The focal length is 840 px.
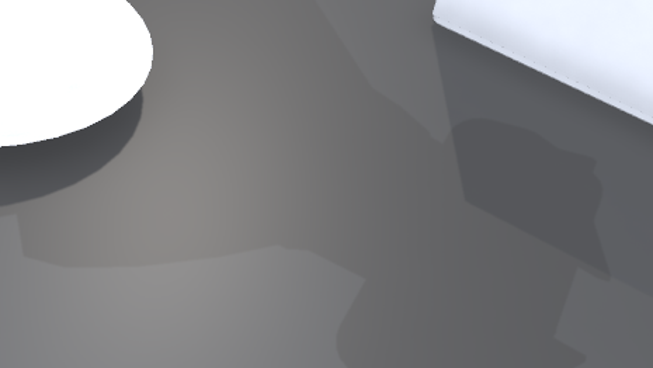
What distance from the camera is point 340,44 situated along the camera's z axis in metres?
0.658

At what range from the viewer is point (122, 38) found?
0.561 metres

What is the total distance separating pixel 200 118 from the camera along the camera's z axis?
0.546 meters

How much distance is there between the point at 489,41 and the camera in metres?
0.707

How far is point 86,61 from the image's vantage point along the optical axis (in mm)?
551

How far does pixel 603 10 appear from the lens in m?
0.630

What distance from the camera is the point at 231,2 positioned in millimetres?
665

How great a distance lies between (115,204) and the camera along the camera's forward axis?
47.2 centimetres
